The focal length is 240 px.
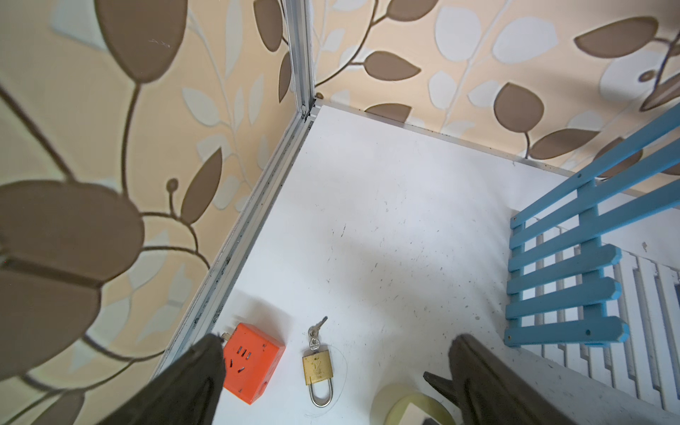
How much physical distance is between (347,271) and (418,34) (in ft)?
1.285

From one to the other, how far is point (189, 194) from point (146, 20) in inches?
6.98

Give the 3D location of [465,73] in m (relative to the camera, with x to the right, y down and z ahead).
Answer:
(0.226, -0.232, 0.426)

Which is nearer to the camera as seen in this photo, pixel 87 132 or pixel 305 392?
pixel 87 132

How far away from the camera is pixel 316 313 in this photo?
35.1cm

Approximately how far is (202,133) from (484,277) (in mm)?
464

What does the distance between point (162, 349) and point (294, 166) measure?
340 mm

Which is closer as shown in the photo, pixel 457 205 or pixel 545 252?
pixel 545 252

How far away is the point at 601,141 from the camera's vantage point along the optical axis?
449 mm

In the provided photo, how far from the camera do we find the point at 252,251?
1.259 ft

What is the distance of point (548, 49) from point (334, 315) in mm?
500

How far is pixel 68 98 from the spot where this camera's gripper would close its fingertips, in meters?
0.247

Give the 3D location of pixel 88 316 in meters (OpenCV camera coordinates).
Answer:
(-0.245, 0.096, 0.232)

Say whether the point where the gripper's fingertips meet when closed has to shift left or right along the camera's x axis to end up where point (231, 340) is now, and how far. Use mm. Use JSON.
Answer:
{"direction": "left", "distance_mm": 129}

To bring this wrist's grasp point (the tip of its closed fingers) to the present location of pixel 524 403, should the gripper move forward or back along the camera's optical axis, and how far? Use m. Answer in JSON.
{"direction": "back", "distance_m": 0.034}

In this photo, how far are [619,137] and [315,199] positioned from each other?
56.8 centimetres

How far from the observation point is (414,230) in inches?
16.40

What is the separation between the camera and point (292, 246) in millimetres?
391

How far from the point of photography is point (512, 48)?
376 millimetres

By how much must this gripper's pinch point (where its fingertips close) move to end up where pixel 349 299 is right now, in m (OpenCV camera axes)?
(0.014, 0.075, 0.266)

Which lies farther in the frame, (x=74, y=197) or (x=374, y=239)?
(x=374, y=239)

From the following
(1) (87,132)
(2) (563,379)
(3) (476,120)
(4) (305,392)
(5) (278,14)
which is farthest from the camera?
(3) (476,120)

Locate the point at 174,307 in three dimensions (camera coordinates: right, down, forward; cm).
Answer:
(-24.2, 13.1, 34.7)

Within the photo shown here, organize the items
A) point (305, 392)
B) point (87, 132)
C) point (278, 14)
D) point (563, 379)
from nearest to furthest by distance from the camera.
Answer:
point (87, 132) → point (305, 392) → point (563, 379) → point (278, 14)

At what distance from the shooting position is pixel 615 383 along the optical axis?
331 millimetres

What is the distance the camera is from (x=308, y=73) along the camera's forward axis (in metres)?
0.509

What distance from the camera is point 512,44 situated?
372mm
